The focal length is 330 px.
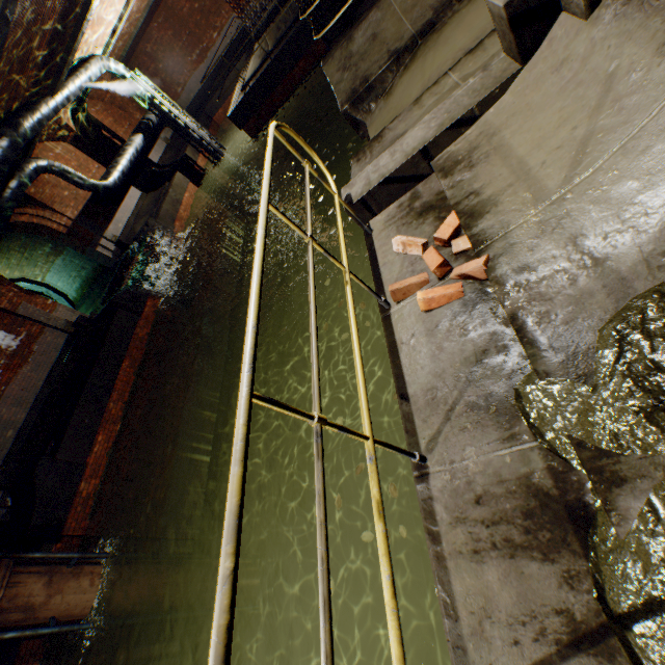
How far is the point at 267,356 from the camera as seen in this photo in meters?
13.2

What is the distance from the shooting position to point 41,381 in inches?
420

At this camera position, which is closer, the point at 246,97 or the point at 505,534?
the point at 505,534

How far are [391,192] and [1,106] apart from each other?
11979 mm

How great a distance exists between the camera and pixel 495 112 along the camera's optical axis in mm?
2645

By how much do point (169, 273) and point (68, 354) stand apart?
4.57m

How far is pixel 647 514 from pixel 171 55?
29520mm

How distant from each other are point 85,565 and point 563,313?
9038 millimetres

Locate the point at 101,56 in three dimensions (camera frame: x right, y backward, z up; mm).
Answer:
(-9039, -13000, 10786)

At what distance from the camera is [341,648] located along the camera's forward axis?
6980mm

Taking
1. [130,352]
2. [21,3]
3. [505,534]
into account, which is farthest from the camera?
[130,352]

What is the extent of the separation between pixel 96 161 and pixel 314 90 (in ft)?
37.2

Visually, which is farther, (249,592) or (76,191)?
(76,191)

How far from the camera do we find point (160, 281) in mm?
13406

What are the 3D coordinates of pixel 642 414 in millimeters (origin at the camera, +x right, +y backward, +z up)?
(1206, -1293, -317)

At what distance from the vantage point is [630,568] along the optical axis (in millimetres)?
1184

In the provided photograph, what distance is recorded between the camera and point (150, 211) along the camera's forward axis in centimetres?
1619

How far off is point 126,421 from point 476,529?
10897 mm

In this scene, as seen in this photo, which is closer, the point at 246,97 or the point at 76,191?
the point at 246,97

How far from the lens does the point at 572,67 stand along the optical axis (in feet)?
6.98

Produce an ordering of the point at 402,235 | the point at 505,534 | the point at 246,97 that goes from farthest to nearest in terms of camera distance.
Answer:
the point at 246,97
the point at 402,235
the point at 505,534

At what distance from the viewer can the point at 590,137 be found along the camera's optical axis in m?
1.92

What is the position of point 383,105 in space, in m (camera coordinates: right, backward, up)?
(0.82, -5.33, 3.64)
